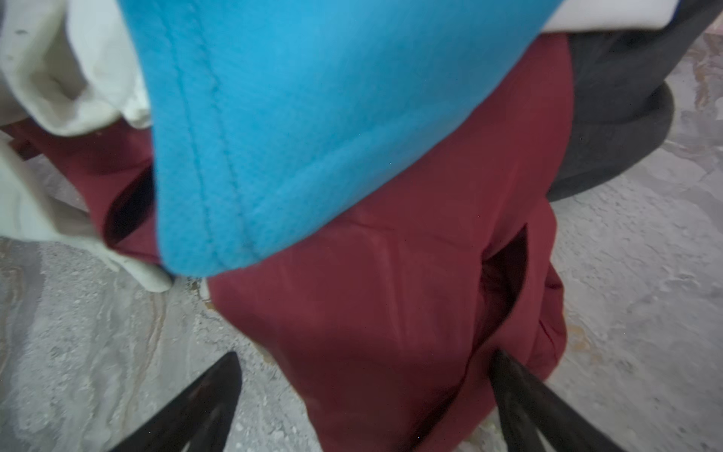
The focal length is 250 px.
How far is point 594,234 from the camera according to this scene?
15.0 cm

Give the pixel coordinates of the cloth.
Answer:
(391, 313)

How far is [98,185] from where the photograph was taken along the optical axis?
0.308 ft

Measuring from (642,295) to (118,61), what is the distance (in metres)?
0.243

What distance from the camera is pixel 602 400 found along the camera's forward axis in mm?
122

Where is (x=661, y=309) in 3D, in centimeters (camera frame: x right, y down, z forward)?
(15.6, 4.4, 13.2)

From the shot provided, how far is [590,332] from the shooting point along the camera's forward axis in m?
0.133

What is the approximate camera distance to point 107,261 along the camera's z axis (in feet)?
0.567

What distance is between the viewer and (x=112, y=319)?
0.172m

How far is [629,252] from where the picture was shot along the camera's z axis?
0.144m

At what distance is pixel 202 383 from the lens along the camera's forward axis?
0.076 metres

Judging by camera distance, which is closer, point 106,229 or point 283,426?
point 106,229

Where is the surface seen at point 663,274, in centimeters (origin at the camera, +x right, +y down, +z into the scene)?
(16.4, 2.8, 13.8)

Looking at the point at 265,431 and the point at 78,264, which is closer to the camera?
the point at 265,431

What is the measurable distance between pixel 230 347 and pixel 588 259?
217mm

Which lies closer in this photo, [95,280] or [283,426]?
[283,426]

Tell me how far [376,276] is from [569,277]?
5.15 inches

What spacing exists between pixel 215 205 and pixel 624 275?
198 mm
